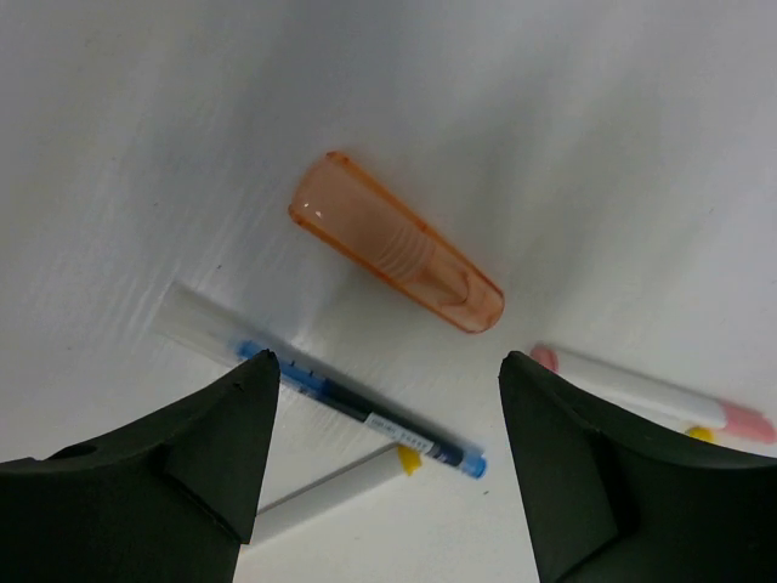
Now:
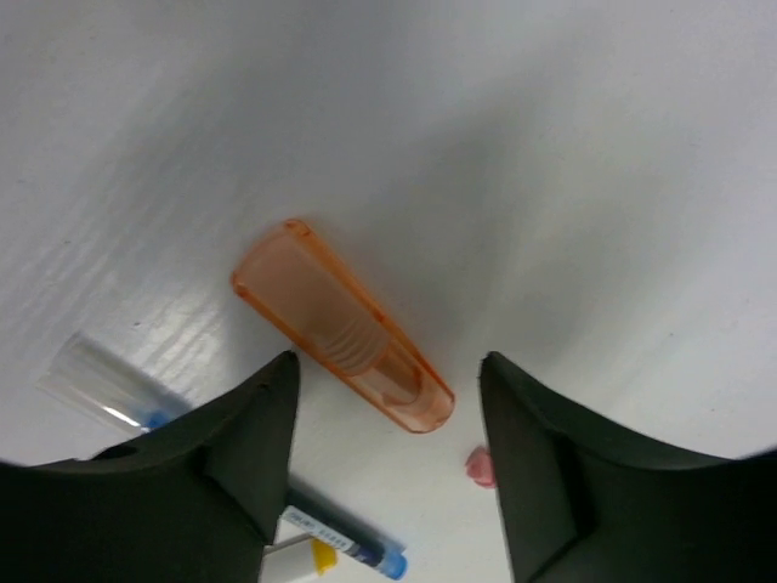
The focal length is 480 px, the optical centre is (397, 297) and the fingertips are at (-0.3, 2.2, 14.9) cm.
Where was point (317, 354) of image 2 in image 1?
[370, 266]
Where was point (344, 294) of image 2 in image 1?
[385, 209]
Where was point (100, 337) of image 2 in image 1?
[192, 282]
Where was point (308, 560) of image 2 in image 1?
[396, 463]
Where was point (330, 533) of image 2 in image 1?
[411, 436]
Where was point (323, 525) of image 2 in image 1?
[403, 428]
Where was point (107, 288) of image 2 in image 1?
[192, 238]
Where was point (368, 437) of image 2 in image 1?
[430, 342]
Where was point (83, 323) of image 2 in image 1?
[177, 272]
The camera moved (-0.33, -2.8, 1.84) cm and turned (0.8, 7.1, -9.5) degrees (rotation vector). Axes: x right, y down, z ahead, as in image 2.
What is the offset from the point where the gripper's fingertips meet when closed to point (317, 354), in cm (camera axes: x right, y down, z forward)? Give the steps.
Match in image 1: (370, 266)
Lens distortion: small
Corrected for the turn = (370, 266) rotated by (-0.8, -7.1, 9.5) degrees = (315, 263)
Disparity in y = 263 - 354 = -91 px
Pixels from centre = 263 - 297 = -34 px
Depth = (focal length * move down - pixels from centre * move ahead) / disparity = (480 * (-2.8) - (-34) * 1.84) / (-91) = (-1344 - (-62.56)) / (-91) = -1281.44 / (-91) = 14.1 cm
Right of the camera = (x - centre x) * depth / focal length = (317 - 397) * 14.1 / 480 = -2.4 cm
Down from the camera = (y - centre y) * depth / focal length = (354 - 297) * 14.1 / 480 = 1.7 cm
Offset = (right, down, depth) - fingertips = (-2.4, 1.7, 14.1) - (-0.3, 2.2, 14.9) = (-2.1, -0.5, -0.8) cm
Would the fingertips close on that exact spot? maybe
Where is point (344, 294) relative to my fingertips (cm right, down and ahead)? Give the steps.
Match in image 1: (385, 209)
Lens distortion: small
Corrected for the turn = (385, 209) rotated by (-0.8, -7.1, 9.5) degrees = (340, 209)
Disparity in y = 209 - 294 = -85 px
Pixels from centre = 209 - 297 = -88 px
Depth = (focal length * move down - pixels from centre * move ahead) / disparity = (480 * (-2.8) - (-88) * 1.84) / (-85) = (-1344 - (-161.92)) / (-85) = -1182.08 / (-85) = 13.9 cm
Right of the camera = (x - centre x) * depth / focal length = (344 - 397) * 13.9 / 480 = -1.5 cm
Down from the camera = (y - centre y) * depth / focal length = (294 - 297) * 13.9 / 480 = -0.1 cm
Offset = (right, down, depth) - fingertips = (-1.5, -0.1, 13.9) - (-0.3, 2.2, 14.9) = (-1.2, -2.3, -1.0) cm
Would the fingertips close on that exact spot? no
